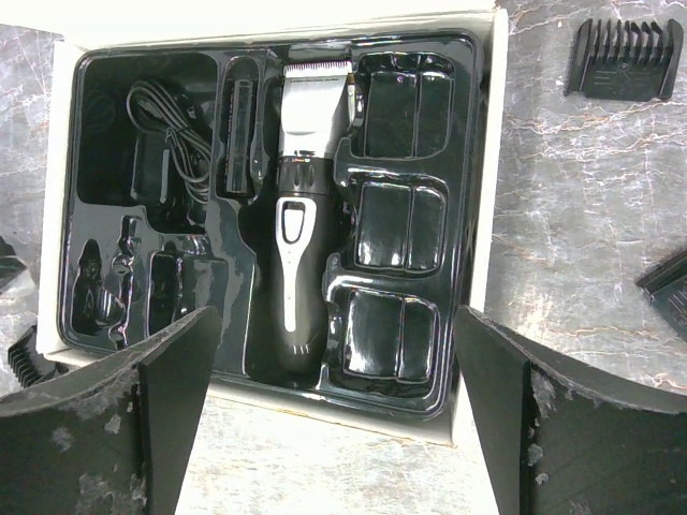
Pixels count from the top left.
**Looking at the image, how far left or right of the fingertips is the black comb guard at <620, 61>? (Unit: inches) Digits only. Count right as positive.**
6

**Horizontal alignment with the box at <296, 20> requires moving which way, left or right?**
left

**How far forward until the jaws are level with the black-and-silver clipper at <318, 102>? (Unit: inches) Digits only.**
5

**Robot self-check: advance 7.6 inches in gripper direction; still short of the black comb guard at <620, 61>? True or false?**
false

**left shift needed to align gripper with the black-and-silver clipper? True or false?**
true

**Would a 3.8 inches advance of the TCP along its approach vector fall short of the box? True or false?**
true

